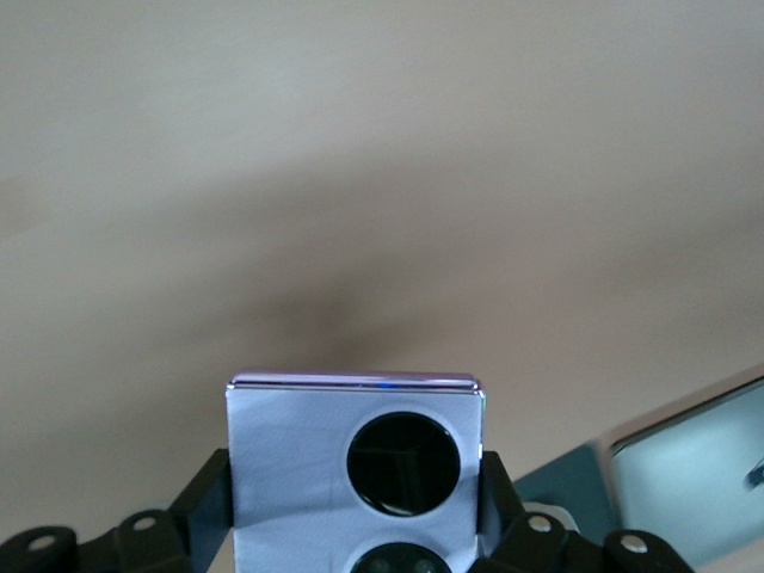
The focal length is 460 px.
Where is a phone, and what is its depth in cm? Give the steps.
Location: (355, 467)
Opposite edges: (232, 472), (479, 472)
Apparent size = 479 - 232 = 247 px
Physical size ≈ 7.0 cm
Depth = focal length · physical size / apparent size = 460 · 7.0 / 247 = 13.0 cm
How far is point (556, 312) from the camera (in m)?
0.383
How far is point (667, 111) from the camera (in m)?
0.350
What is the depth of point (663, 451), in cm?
44.9
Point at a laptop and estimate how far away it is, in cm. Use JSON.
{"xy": [698, 458], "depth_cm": 46.4}
